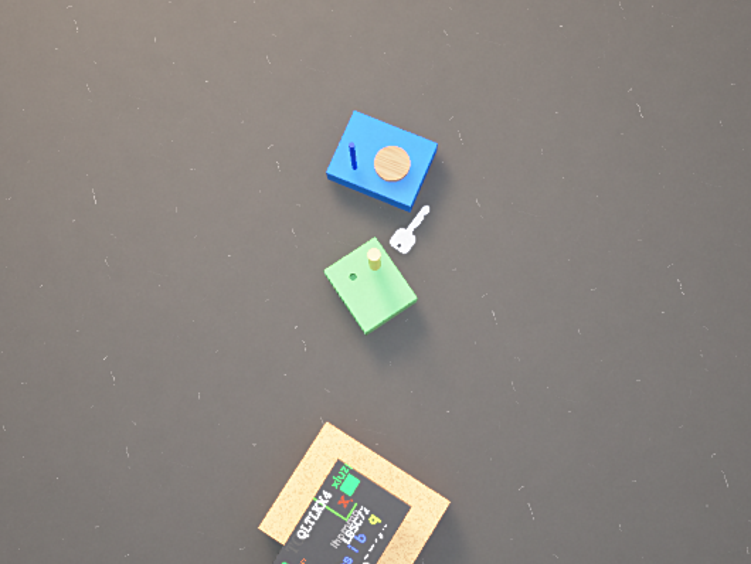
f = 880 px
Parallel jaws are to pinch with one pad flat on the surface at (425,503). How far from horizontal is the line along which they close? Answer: 90 degrees
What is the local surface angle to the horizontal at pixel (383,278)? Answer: 1 degree
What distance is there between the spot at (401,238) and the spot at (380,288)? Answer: 55mm
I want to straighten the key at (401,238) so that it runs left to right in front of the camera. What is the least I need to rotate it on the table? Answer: 54 degrees
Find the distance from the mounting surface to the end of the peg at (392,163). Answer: 6mm
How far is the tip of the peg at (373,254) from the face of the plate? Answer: 40mm
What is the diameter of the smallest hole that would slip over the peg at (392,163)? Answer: 32mm
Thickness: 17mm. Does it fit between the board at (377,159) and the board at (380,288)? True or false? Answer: true
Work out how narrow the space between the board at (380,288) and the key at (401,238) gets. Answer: 10mm
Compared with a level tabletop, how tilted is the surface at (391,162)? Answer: 0 degrees
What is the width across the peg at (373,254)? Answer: 11mm
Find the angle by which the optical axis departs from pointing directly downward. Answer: 11 degrees
